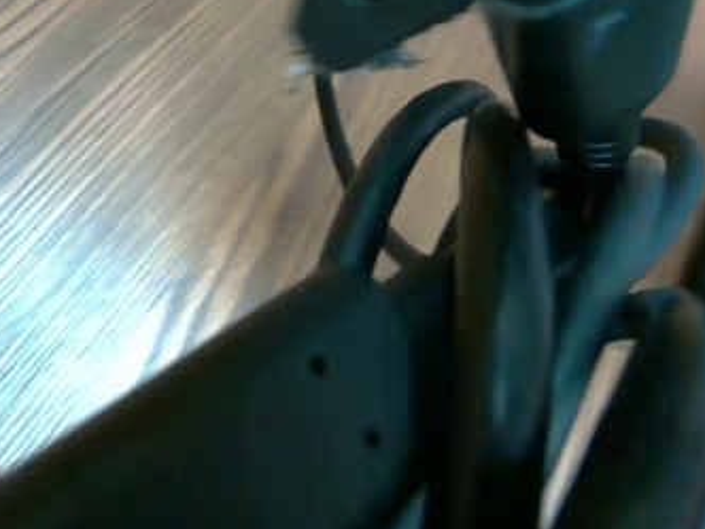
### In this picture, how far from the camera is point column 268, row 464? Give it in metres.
0.073 metres from the camera.

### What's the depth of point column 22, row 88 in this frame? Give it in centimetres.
Somewhere near 28.4 centimetres.

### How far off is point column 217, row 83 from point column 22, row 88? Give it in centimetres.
My estimate is 8.5 centimetres.

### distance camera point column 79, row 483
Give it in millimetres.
64 millimetres.

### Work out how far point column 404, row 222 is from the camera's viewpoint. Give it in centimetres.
Depth: 32.3 centimetres.

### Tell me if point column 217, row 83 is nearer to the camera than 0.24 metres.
No.

